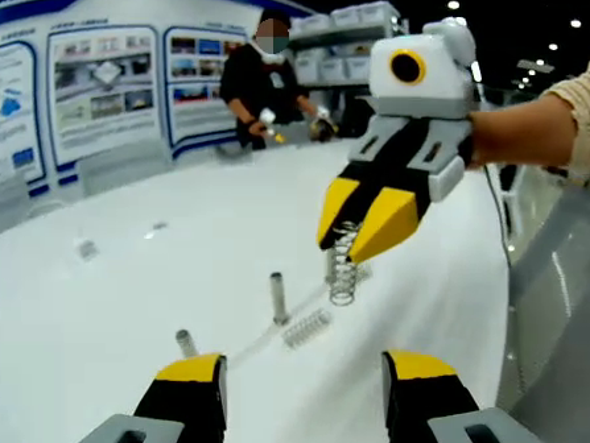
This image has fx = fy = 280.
camera-nearest of the loose spring at (305,324) and the spot at (496,265): The loose spring at (305,324)
depth at the spot at (143,59): 1.743 m
Euclidean the spot at (81,157)–the spot at (322,86): 2.367 m
